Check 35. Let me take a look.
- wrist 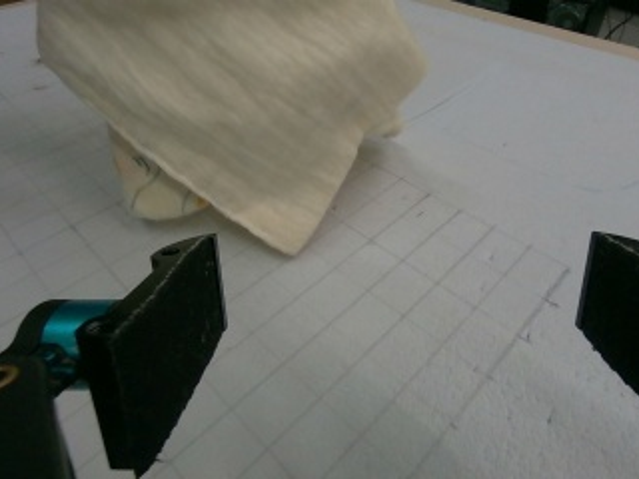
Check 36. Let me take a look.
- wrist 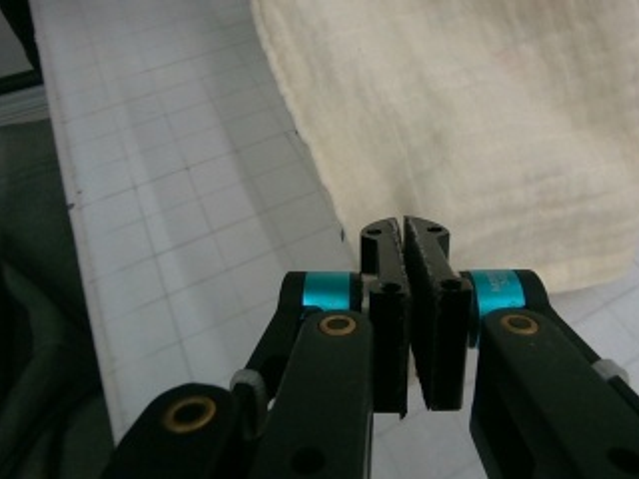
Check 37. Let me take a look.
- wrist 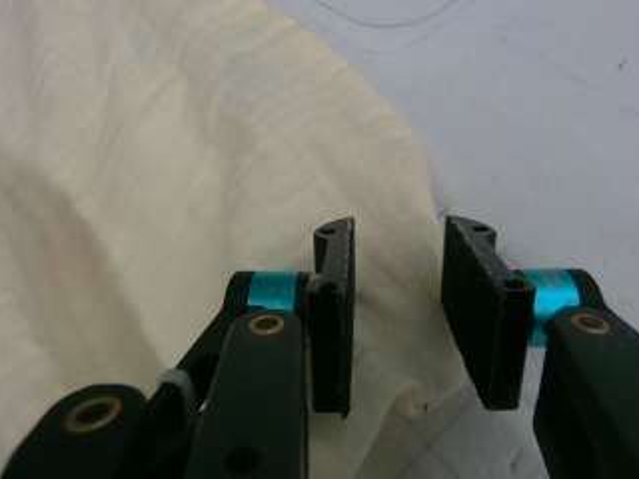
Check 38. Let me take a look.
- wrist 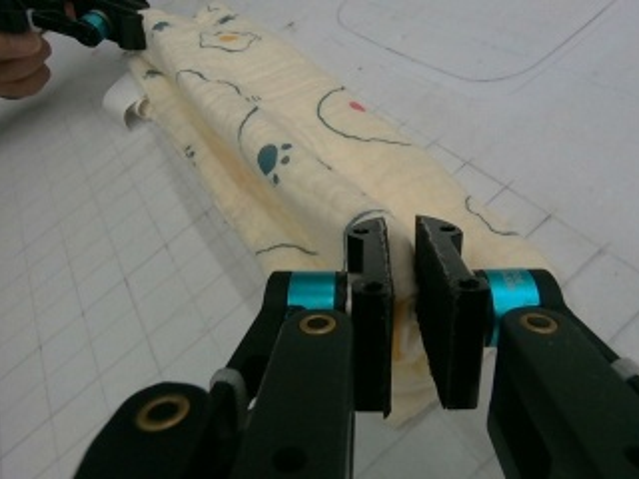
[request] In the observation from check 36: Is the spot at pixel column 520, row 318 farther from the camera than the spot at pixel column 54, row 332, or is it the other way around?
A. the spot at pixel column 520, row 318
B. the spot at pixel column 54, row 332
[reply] B
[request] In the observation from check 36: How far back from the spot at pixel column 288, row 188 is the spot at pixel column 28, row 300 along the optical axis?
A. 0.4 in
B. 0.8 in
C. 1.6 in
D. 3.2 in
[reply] D
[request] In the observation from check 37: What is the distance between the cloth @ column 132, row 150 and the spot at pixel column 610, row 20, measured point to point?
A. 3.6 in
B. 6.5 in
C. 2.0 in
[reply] B
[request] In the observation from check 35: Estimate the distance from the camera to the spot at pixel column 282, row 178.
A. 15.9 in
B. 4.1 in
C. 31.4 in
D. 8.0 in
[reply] D
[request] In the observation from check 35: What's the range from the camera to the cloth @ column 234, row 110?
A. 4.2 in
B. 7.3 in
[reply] B
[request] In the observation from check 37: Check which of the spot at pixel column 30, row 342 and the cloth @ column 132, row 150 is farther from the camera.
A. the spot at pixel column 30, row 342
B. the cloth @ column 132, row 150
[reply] B
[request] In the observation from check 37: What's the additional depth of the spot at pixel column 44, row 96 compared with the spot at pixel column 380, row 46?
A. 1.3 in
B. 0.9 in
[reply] A
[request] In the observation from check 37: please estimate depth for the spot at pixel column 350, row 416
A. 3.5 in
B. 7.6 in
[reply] A
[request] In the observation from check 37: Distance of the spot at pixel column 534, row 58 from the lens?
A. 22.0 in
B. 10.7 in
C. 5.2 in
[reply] C
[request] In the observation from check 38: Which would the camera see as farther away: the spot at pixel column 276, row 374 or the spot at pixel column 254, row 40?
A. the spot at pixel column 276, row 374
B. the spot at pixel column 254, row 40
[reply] B
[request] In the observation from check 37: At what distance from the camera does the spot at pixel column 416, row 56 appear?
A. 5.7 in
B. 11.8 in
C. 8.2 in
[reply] A
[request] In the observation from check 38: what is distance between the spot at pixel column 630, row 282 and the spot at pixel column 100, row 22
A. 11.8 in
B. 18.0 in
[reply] A
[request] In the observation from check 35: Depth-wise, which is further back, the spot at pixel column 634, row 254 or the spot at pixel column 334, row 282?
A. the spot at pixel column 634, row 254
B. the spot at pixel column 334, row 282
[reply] B
